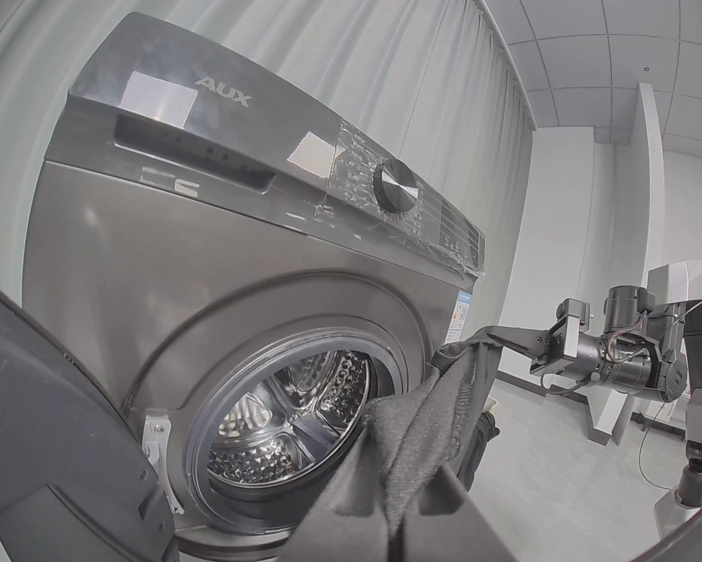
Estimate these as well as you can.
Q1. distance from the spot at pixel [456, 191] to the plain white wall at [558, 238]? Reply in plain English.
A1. Around 157.1 cm.

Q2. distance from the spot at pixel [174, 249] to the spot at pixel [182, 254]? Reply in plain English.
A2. Around 0.6 cm.

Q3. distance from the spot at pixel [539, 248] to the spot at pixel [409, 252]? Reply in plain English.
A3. Around 256.3 cm.

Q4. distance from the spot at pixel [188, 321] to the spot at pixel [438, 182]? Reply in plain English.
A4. Around 129.8 cm.

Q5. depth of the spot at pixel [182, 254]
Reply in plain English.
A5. Depth: 16.2 cm.

